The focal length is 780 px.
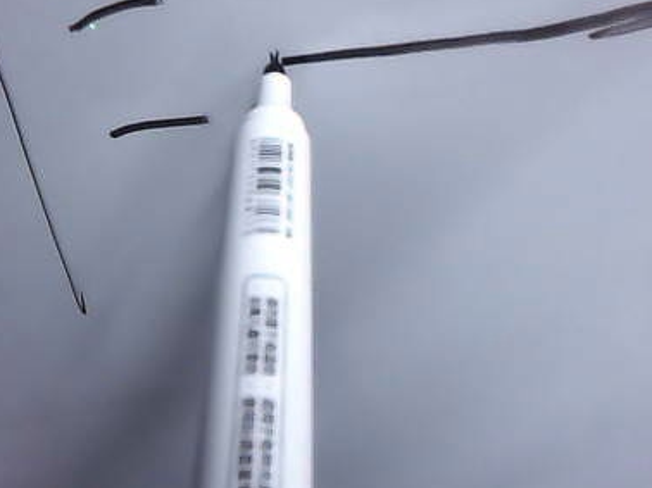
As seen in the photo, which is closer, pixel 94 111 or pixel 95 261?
pixel 94 111

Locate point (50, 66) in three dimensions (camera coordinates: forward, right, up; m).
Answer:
(0.193, -0.068, 0.044)

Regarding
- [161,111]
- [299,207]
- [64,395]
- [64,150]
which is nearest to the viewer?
[299,207]

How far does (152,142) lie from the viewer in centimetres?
19.5

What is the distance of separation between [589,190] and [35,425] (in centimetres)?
23.0

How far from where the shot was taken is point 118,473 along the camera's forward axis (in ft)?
0.977

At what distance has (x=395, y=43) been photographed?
0.511ft

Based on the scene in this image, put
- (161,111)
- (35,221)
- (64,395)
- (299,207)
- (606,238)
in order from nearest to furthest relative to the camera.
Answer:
(299,207)
(606,238)
(161,111)
(35,221)
(64,395)

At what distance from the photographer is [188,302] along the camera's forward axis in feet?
0.740

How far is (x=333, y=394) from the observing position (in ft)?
0.737

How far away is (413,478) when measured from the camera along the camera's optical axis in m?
0.233

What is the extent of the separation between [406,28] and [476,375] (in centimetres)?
9.2

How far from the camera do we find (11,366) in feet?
0.926

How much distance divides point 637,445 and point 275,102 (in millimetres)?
127

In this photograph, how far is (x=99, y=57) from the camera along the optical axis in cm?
18.6

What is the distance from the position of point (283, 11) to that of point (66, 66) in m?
0.063

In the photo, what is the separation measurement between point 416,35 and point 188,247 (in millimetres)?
91

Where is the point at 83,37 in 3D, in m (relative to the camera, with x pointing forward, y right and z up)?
(0.184, -0.057, 0.049)

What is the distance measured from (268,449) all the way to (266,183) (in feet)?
0.142

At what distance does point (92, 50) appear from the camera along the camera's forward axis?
0.186 meters

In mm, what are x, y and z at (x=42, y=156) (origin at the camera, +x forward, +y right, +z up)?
(213, -77, 24)

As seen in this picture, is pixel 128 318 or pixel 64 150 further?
pixel 128 318

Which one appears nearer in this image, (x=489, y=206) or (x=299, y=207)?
(x=299, y=207)
